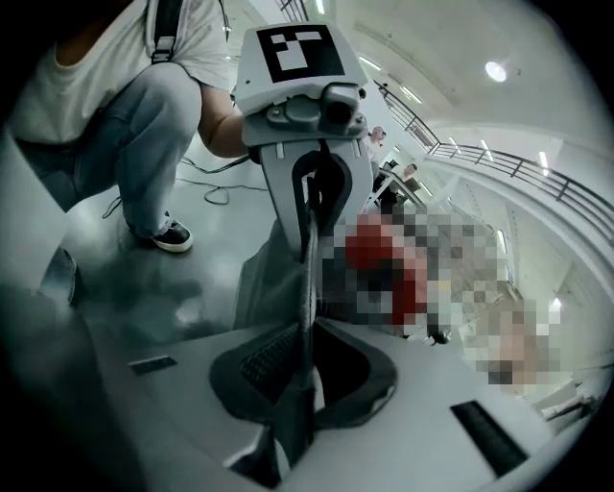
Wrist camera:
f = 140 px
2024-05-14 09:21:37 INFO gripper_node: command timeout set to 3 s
Prompt: Are the camera and the spot at pixel [358, 141] separated by more than 2 inches?
Response: yep

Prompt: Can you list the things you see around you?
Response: I can see a crouching person in jeans and a white shirt, a grey device with a square marker, a cable on the floor, railings, ceiling lights and some people in the background.

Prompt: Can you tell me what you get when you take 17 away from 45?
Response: Taking 17 away from 45 leaves 28.

Prompt: What's the z-distance of the spot at pixel [310, 154] from the camera? Use a full sentence.
Response: In this image, the depth of the spot at pixel [310, 154] is roughly 4.1 inches.

Prompt: which one closer to camera, the spot at pixel [230, 199] or the collar located at [309, 280]? Use a full sentence.
Response: Comparing the spot at pixel [230, 199] and the collar located at [309, 280], the smaller distance from the camera belongs to the collar located at [309, 280].

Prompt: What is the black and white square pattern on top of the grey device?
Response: A printed fiducial marker

Prompt: Find which of the spot at pixel [179, 252] and the spot at pixel [332, 214] lies farther from the camera. Use a full sentence.
Response: Between the spot at pixel [179, 252] and the spot at pixel [332, 214], the greater distance from the camera belongs to the spot at pixel [179, 252].

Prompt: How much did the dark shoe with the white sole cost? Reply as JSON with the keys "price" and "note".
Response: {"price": null, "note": "The photo doesn't show what the shoe cost, so I can't tell."}

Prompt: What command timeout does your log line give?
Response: The log line gives a command timeout of 3 s.

